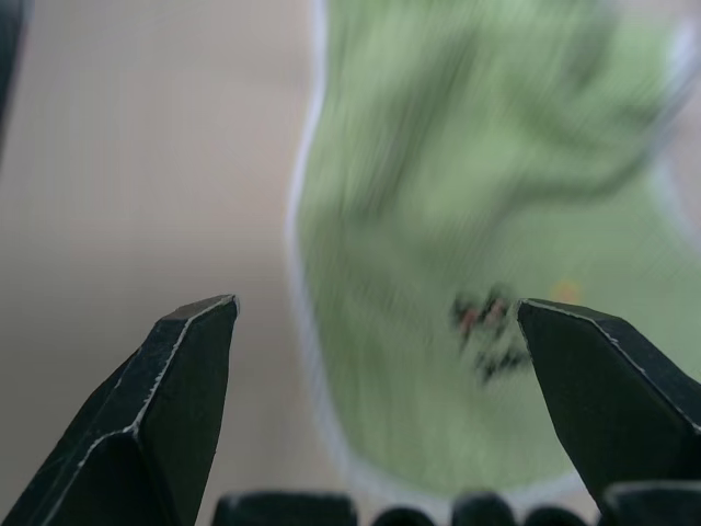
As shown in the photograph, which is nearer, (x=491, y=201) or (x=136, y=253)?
(x=136, y=253)

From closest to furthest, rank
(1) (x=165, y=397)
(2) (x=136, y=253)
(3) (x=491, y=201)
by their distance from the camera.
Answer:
(1) (x=165, y=397) < (2) (x=136, y=253) < (3) (x=491, y=201)

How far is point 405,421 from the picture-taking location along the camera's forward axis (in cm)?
16.6

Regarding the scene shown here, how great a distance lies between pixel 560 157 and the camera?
0.215m

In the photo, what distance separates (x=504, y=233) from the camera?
19.9 cm

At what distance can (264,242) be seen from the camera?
0.563ft

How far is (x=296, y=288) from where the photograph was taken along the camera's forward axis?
0.556 ft

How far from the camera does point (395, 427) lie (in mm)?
165

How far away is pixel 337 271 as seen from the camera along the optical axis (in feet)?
0.575

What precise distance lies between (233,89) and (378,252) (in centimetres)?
9.4

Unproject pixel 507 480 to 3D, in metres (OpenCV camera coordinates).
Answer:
(0.063, 0.086, 0.170)

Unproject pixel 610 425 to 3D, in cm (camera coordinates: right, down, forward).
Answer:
(4.4, 2.7, 7.1)

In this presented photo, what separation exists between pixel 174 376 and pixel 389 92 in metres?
0.173

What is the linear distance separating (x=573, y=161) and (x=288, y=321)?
0.529 ft

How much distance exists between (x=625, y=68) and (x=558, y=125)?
0.047 meters

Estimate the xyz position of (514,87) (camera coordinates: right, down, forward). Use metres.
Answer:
(0.084, -0.087, 0.216)

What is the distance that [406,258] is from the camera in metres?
0.184

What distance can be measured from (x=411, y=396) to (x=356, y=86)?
0.455ft

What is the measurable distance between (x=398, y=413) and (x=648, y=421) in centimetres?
11.2

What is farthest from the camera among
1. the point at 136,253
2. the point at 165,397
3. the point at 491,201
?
the point at 491,201

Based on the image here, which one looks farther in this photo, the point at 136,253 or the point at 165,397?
the point at 136,253

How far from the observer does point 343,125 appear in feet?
0.634
